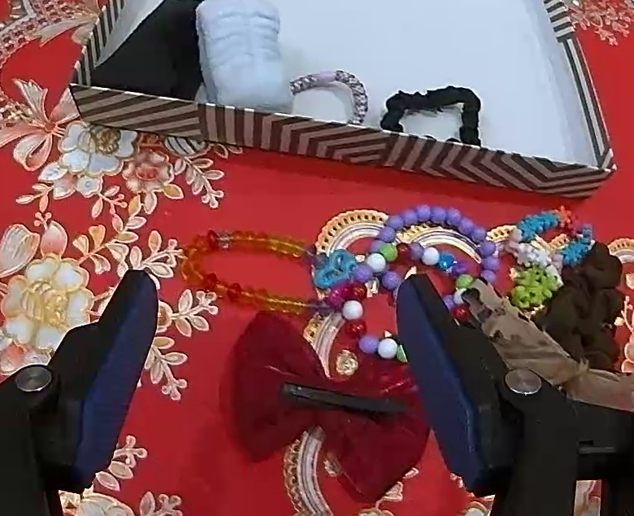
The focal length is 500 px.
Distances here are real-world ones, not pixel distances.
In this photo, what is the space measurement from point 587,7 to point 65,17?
0.47 metres

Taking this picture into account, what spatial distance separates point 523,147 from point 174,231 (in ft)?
0.74

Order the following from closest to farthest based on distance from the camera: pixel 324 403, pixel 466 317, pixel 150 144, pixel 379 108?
1. pixel 324 403
2. pixel 466 317
3. pixel 150 144
4. pixel 379 108

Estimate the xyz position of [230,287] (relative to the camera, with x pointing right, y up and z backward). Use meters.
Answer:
(-0.042, -0.015, -0.244)

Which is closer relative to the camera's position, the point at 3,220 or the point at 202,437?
the point at 202,437

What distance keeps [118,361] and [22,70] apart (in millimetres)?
293

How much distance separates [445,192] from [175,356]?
0.572 feet

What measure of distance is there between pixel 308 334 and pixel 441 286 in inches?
2.98

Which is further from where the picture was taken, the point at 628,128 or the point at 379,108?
the point at 628,128

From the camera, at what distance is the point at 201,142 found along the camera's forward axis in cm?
27.9

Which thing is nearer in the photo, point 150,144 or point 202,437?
point 202,437

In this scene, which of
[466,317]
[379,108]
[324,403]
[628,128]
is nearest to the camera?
[324,403]

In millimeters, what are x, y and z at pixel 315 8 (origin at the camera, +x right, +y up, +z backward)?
(1, 180, -333)

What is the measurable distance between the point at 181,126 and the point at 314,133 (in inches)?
2.91

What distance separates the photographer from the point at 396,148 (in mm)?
262

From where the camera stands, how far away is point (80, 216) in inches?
9.94

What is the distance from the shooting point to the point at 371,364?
23.9 cm

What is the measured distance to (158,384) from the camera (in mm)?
227

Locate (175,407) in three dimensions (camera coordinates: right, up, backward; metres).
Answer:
(-0.064, -0.072, -0.224)

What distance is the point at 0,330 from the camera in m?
0.22

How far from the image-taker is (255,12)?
0.861ft

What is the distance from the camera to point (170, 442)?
8.57 inches

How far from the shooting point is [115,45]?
0.938ft
